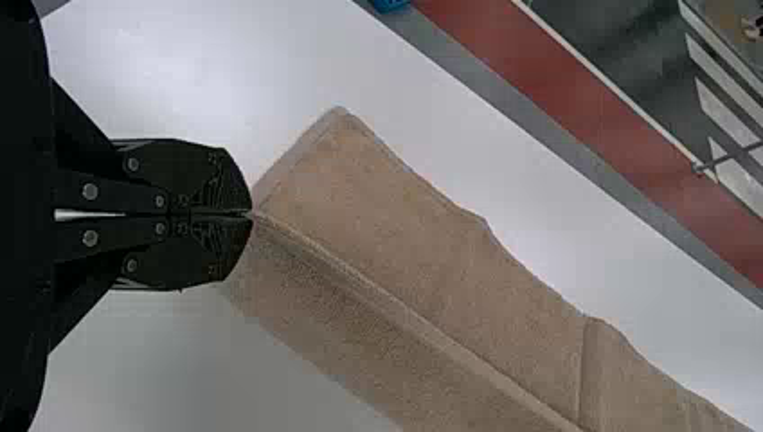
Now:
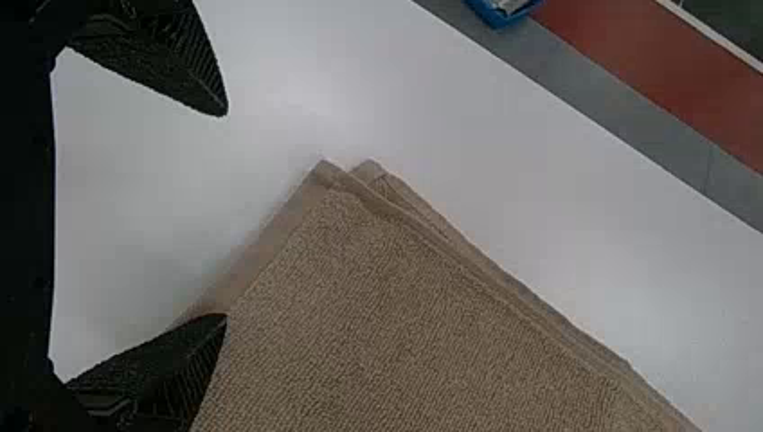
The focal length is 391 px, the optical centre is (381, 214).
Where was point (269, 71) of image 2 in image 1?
[249, 28]
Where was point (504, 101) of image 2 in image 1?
[399, 60]
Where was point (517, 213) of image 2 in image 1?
[409, 126]
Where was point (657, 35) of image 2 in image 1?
[513, 29]
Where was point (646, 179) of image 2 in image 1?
[484, 112]
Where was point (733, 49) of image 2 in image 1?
[566, 46]
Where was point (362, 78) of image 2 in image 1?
[310, 38]
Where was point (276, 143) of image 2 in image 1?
[262, 74]
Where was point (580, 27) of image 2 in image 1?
[454, 18]
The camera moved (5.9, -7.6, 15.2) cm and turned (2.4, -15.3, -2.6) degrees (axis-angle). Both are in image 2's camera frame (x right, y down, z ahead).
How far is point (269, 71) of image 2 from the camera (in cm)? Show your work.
In image 1: (249, 28)
Lens distortion: small
With the camera's turn undone = (249, 28) rotated by (-2.4, 15.3, 2.6) degrees = (367, 53)
Disparity in x = 367 - 269 = 98 px
Pixels from centre = 367 - 381 = -14 px
Depth = (focal length · move right - pixels from centre · move ahead) / disparity = (391 · 5.9 - (-14) · 15.2) / 98 = (2306.9 - (-212.8)) / 98 = 2519.7 / 98 = 25.7 cm
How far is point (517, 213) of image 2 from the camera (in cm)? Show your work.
In image 1: (409, 126)
Lens distortion: small
With the camera's turn undone = (409, 126) rotated by (-2.4, 15.3, 2.6) degrees = (522, 142)
Disparity in y = 142 - 213 = -71 px
Pixels from centre = 142 - 214 = -72 px
Depth = (focal length · move down - pixels from centre · move ahead) / disparity = (391 · (-7.6) - (-72) · 15.2) / (-71) = (-2971.6 - (-1094.4)) / (-71) = -1877.2 / (-71) = 26.4 cm
